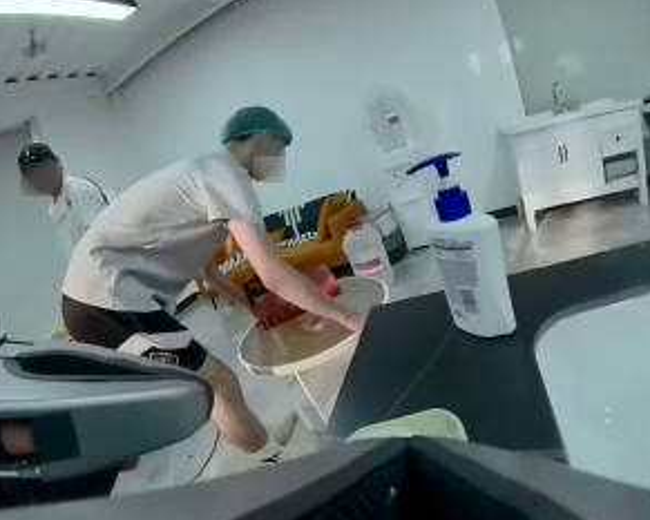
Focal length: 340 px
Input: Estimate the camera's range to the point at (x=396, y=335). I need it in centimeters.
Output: 34
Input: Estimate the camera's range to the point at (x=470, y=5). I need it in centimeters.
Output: 207
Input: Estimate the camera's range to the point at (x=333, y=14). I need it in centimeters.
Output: 246
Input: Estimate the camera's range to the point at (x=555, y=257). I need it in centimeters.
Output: 166
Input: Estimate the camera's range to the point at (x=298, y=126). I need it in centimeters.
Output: 293
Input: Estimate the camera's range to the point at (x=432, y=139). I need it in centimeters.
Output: 257
